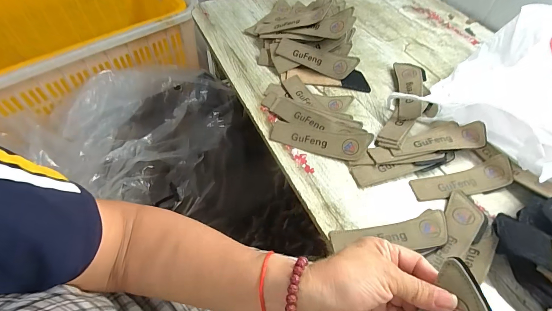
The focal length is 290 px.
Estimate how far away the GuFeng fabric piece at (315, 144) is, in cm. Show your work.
Edges: (269, 135), (367, 148)
Actual size ≈ 15.6 cm
Size in pixels = √((367 - 269)² + (148 - 135)²) = 99 px
Distance from the camera = focal length × actual size / size in pixels = 290 × 15.6 / 99 = 45.7 cm
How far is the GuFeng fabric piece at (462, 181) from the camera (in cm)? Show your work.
Edges: (415, 196), (511, 167)
Actual size ≈ 14.7 cm
Size in pixels = √((511 - 415)² + (196 - 167)²) = 100 px
Distance from the camera = focal length × actual size / size in pixels = 290 × 14.7 / 100 = 42.6 cm
